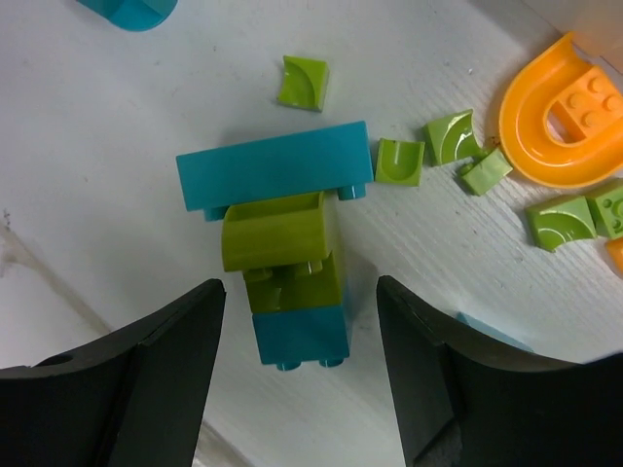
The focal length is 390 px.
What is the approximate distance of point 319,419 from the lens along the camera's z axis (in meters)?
0.170

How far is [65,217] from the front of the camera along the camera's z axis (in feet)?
0.559

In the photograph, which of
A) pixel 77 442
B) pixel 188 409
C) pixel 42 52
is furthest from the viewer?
pixel 42 52

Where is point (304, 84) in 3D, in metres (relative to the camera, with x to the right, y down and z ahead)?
(-0.003, -0.056, 0.141)

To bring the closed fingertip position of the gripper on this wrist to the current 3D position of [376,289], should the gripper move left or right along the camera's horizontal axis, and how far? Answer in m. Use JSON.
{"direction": "right", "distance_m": 0.031}

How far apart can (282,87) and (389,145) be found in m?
0.045

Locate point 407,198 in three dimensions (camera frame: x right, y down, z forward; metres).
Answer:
(0.036, -0.014, 0.149)

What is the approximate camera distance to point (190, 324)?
0.363ft

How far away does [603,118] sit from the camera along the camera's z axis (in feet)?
0.418

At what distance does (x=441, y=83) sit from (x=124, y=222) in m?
0.141

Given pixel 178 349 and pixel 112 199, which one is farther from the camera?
pixel 112 199

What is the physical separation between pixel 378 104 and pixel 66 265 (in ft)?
0.504

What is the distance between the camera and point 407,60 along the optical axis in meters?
0.141

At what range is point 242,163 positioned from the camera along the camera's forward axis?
12.4 centimetres

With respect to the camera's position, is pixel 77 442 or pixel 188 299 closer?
pixel 77 442

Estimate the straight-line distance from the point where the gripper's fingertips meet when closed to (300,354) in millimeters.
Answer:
28

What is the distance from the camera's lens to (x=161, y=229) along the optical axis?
0.165 meters

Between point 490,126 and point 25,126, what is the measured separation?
0.631 feet

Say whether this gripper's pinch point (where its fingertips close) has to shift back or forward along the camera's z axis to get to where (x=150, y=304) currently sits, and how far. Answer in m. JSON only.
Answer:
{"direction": "forward", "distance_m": 0.022}

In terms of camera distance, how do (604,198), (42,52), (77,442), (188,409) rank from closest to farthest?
(77,442), (188,409), (604,198), (42,52)

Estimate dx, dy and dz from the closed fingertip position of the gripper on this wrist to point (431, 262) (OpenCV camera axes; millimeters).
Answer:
(52, -9, 2)

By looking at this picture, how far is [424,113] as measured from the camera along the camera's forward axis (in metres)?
0.143

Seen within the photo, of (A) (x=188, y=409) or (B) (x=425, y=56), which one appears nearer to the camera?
(A) (x=188, y=409)

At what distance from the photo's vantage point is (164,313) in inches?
4.20

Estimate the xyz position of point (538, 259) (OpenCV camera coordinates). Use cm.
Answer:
(8.6, 0.9, 14.6)

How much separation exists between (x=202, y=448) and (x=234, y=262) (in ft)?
0.377

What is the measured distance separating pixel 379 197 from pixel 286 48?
0.220 ft
